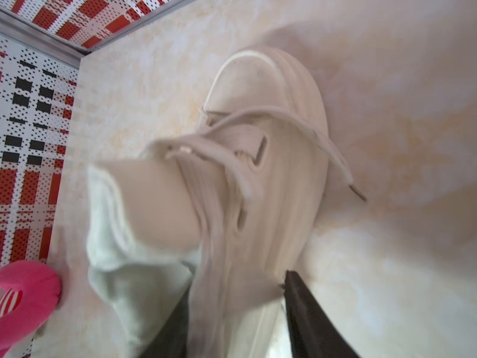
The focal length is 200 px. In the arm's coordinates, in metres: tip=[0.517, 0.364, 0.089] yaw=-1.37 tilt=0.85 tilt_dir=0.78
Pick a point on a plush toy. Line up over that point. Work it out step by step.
Plush toy: pixel (18, 306)
Spot straight below the gripper: (245, 290)
Error right in the picture ≈ -0.412 m
Error up in the picture ≈ -0.089 m
Picture right, in the arm's axes = (cos(yaw), sin(yaw)) = (cos(-1.37), sin(-1.37)) = (0.199, -0.980)
Picture up, in the arm's axes = (-sin(yaw), cos(yaw)) = (0.980, 0.199)
Move = error right × picture right + error up × picture up = -0.412 × (0.199, -0.980) + (-0.089) × (0.980, 0.199) = (-0.169, 0.386) m
Goal = tip + move = (0.517, 0.364) + (-0.169, 0.386) = (0.348, 0.750) m
Distance to move = √((-0.169)² + 0.386²) = 0.421 m
Lined up to begin with (within 0.02 m)? 0.421 ≥ 0.02, so no
